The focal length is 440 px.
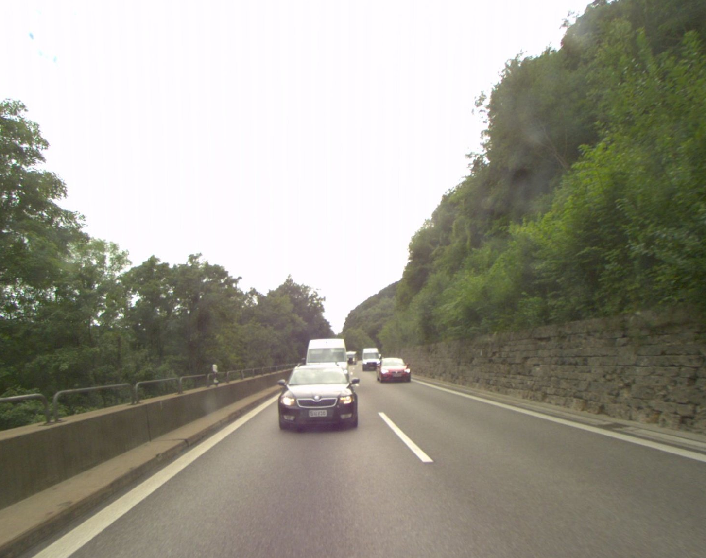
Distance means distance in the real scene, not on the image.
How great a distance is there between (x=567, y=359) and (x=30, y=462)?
1197 cm

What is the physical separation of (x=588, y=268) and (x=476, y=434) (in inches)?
214

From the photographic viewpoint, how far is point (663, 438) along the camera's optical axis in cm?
779

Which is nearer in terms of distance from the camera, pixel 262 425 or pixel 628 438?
pixel 628 438

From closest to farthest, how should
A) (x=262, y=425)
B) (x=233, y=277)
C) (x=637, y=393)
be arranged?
1. (x=637, y=393)
2. (x=262, y=425)
3. (x=233, y=277)

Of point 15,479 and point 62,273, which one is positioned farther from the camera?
point 62,273

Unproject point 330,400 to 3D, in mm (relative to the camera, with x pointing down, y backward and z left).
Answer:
(2871, -10089, 564)

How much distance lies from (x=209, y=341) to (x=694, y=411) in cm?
2821

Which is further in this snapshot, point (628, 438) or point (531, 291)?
point (531, 291)

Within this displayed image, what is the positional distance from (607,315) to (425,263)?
66.1m

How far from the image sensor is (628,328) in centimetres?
995

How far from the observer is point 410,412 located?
41.2 feet

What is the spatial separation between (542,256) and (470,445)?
6513mm

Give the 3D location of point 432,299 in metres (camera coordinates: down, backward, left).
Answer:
(1.52, -30.09, -5.12)

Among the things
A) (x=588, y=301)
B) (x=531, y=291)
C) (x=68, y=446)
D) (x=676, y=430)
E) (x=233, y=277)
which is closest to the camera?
(x=68, y=446)

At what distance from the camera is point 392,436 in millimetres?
8843

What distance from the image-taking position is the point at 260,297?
211 feet

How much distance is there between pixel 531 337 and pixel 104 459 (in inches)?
502

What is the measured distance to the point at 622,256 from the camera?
10910mm

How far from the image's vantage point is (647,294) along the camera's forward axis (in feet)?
32.5

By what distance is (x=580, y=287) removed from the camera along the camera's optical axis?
12.6 m

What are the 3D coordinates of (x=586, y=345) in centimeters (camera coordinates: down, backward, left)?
(172, -1134, -572)

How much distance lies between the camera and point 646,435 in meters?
8.11
